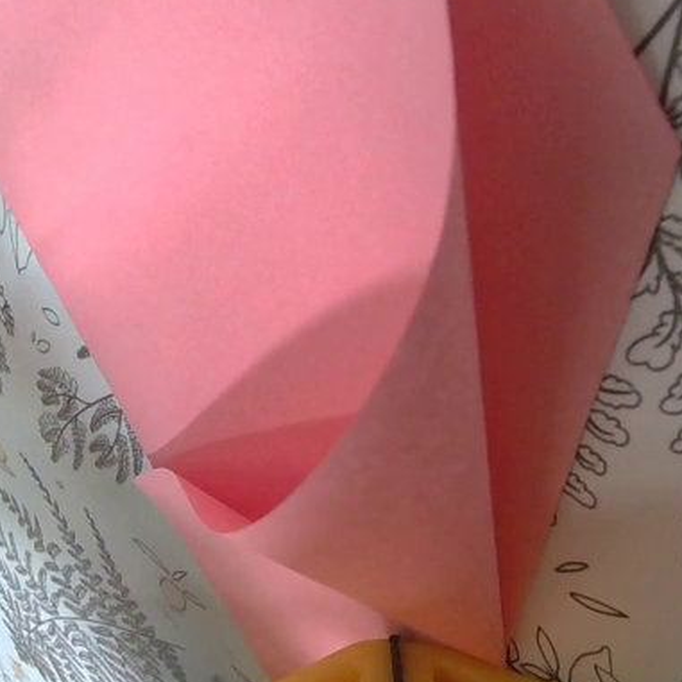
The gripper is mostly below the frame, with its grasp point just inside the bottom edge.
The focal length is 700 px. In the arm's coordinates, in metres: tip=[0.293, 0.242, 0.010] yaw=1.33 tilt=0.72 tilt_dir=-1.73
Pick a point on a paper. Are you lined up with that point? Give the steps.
Paper: at (308, 204)
Spot straight below the gripper: (408, 668)
Error right in the image ≈ -0.011 m
Error up in the image ≈ 0.060 m
Image right, in the arm's axes = (cos(yaw), sin(yaw)) = (cos(1.33), sin(1.33)) = (0.238, 0.971)
Image up, in the arm's axes = (-sin(yaw), cos(yaw)) = (-0.971, 0.238)
Move = error right × image right + error up × image up = -0.011 × (0.238, 0.971) + 0.060 × (-0.971, 0.238) = (-0.061, 0.004) m
Target = tip + move = (0.293, 0.242) + (-0.061, 0.004) = (0.232, 0.246) m
Distance to move = √((-0.061)² + 0.004²) = 0.061 m
Lined up (within 0.02 m)? 0.061 ≥ 0.02, so no
